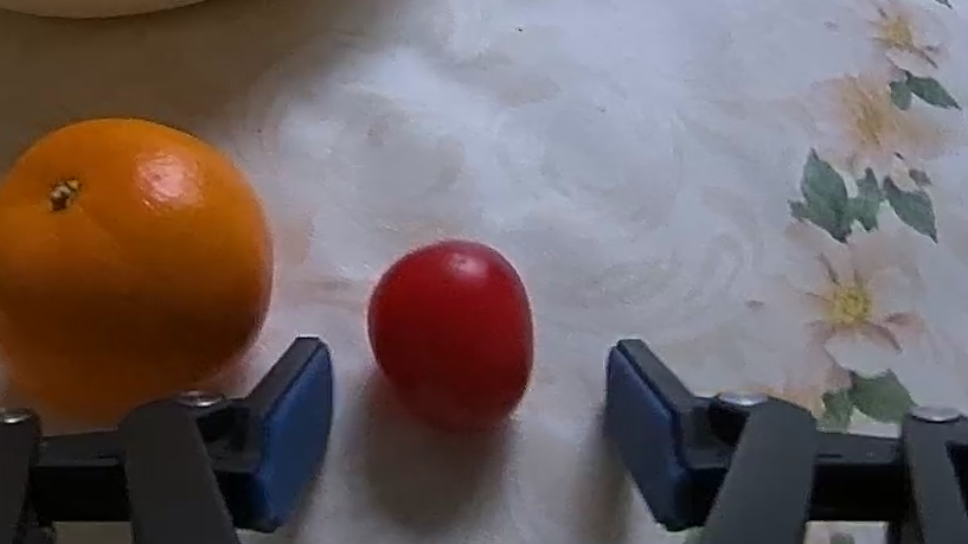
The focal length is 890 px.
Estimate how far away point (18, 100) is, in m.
0.209
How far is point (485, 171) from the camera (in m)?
0.198
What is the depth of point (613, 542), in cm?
14.3
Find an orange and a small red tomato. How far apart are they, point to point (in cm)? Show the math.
Orange: at (119, 268), depth ≈ 13.1 cm
Small red tomato: at (448, 321), depth ≈ 13.2 cm
Offset across the image ≈ 5.2 cm
Depth offset = 13.2 − 13.1 = 0.1 cm
Distance = √(offset across the image² + depth offset²) = √(5.2² + 0.1²) = 5.2 cm
